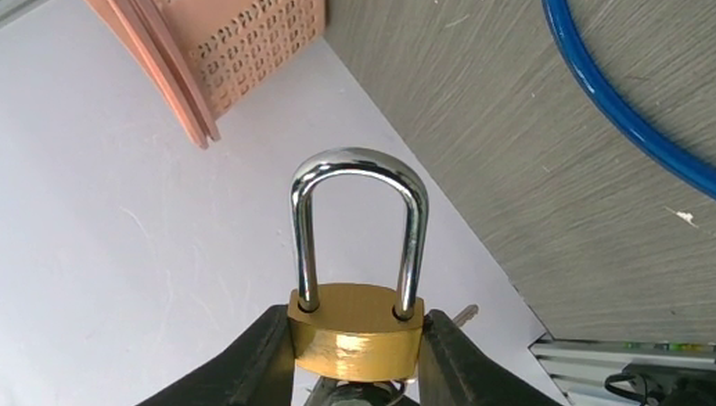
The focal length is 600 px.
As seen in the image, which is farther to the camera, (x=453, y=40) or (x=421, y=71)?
(x=421, y=71)

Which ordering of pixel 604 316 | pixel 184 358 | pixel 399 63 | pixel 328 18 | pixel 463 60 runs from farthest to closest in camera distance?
pixel 184 358, pixel 328 18, pixel 399 63, pixel 604 316, pixel 463 60

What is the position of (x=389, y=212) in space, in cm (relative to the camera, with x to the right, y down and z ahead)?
(4.0, 1.3, 75.0)

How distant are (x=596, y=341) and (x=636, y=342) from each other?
2.74 inches

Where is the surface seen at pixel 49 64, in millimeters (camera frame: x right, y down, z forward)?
(-373, -166, 741)

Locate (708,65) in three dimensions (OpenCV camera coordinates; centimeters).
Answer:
(16.4, -6.4, 28.2)

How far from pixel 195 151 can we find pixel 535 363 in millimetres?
499

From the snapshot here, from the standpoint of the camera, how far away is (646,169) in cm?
36.1

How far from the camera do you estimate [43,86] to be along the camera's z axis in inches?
28.93

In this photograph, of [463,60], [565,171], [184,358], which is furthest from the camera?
[184,358]

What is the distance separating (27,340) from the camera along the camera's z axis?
674mm

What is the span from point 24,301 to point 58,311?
0.040m

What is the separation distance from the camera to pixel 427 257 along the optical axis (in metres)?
0.743

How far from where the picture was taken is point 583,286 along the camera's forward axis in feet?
1.710

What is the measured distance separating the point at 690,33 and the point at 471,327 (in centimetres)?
51.6

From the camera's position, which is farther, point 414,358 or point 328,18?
point 328,18

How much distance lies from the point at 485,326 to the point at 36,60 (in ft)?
2.094

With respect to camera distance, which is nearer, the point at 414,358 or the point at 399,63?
the point at 414,358

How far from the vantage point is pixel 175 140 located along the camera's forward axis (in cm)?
74.0

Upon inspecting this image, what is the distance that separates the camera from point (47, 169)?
71.6 cm

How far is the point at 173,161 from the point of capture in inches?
28.93

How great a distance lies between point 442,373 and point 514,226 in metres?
0.485

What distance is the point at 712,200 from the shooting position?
0.329 metres
